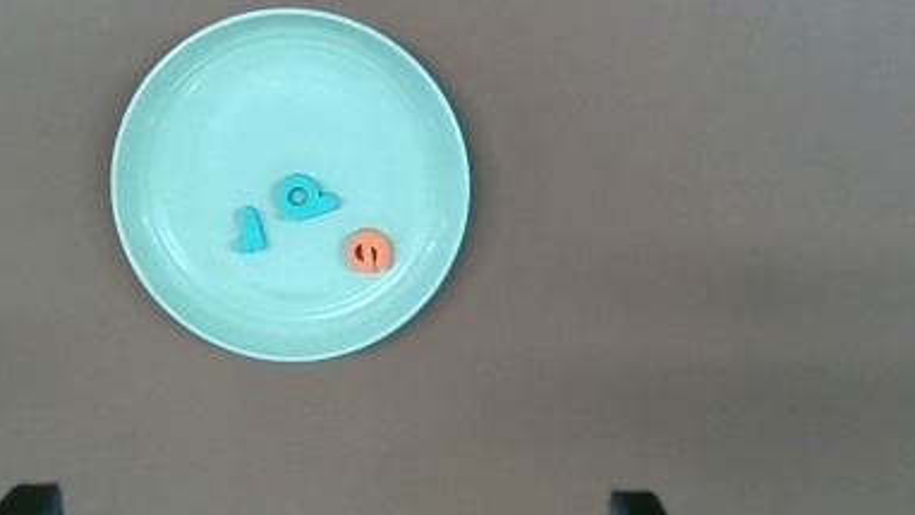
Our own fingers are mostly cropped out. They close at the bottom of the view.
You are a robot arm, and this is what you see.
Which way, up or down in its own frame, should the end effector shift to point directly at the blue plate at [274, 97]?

up

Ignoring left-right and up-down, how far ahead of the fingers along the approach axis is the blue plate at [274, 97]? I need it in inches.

14.6

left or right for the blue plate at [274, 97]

left

